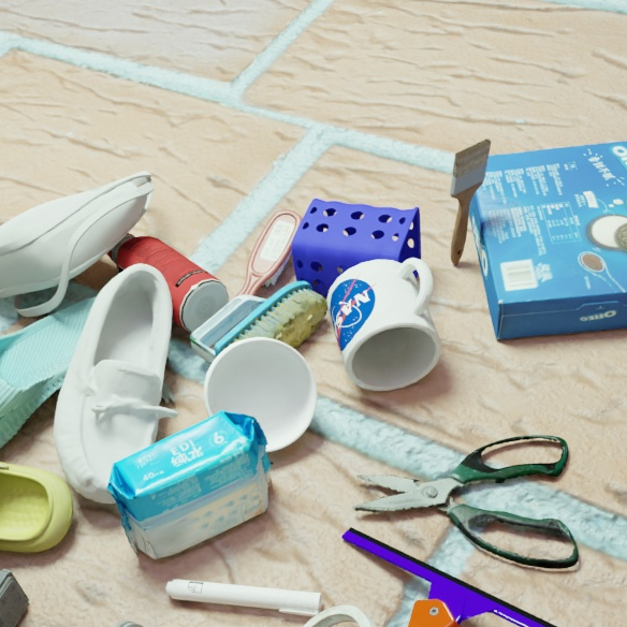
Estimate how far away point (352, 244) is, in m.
0.979
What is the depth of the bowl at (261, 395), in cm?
91.5
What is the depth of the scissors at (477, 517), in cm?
84.2
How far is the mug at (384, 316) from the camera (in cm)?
93.6
